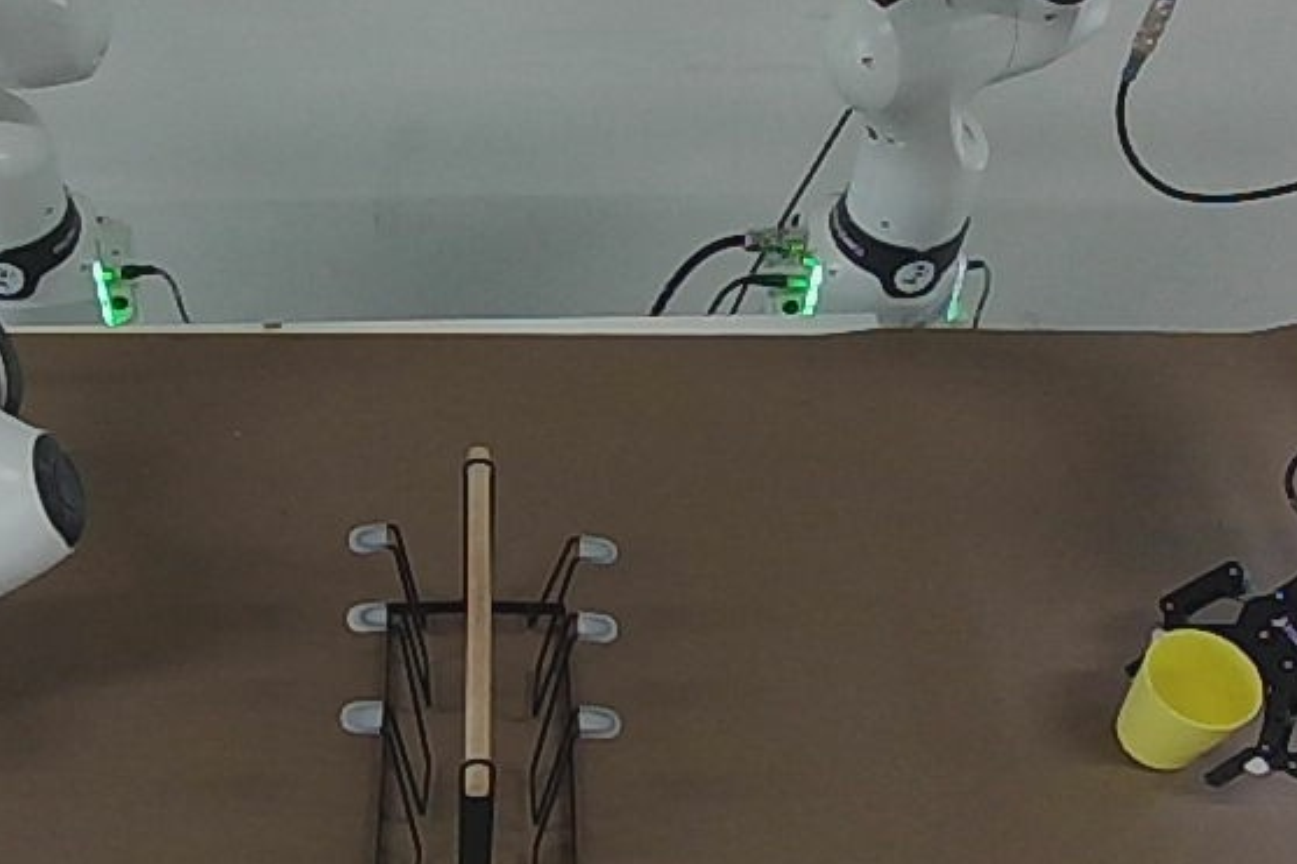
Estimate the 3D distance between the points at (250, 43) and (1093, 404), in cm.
105.2
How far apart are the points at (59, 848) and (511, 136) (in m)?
1.211
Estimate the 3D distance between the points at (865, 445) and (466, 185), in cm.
89.8
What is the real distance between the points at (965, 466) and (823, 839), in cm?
37.2
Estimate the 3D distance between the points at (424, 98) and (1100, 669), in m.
1.115
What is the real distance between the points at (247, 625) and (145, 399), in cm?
25.1
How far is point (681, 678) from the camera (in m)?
1.044
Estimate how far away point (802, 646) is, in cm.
106.3
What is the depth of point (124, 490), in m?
1.137
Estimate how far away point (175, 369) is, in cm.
121.4
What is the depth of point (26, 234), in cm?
125.6
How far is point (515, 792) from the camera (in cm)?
98.3
